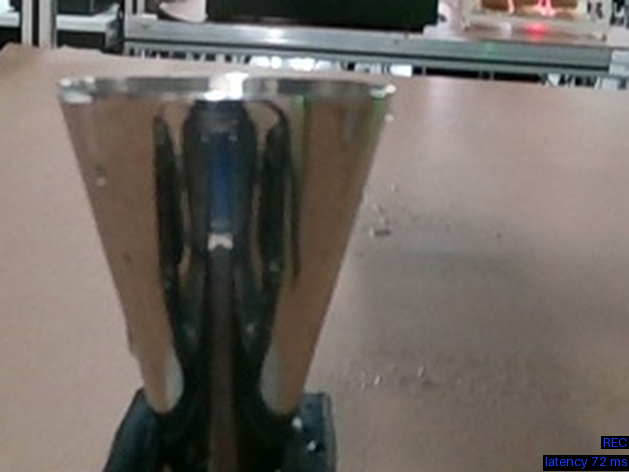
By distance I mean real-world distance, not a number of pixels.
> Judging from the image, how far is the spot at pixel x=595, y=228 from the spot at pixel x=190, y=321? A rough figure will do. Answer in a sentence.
A straight line from the spot at pixel x=595, y=228 to the spot at pixel x=190, y=321 would be 60 cm long.
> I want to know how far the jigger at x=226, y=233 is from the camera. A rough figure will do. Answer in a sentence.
The camera is separated from the jigger at x=226, y=233 by 10 cm.
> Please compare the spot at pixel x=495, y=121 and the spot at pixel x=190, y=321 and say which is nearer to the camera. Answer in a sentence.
In the comparison between the spot at pixel x=495, y=121 and the spot at pixel x=190, y=321, the closer to the camera is the spot at pixel x=190, y=321.
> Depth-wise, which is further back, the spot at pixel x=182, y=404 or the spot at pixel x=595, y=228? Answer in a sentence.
Ranking the spot at pixel x=182, y=404 and the spot at pixel x=595, y=228 by depth, the farther comes out as the spot at pixel x=595, y=228.
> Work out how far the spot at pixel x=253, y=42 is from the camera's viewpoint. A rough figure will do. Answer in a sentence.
Relative to the camera, the spot at pixel x=253, y=42 sits at a depth of 185 cm.
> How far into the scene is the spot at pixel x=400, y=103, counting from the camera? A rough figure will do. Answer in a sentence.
From the lens, the spot at pixel x=400, y=103 is about 110 cm away.
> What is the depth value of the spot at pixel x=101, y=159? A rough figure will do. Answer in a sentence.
From where the picture was taken, the spot at pixel x=101, y=159 is about 10 cm away.
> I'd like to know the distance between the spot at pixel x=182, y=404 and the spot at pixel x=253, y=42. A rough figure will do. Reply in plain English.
Straight-line distance, the spot at pixel x=182, y=404 to the spot at pixel x=253, y=42: 179 cm.
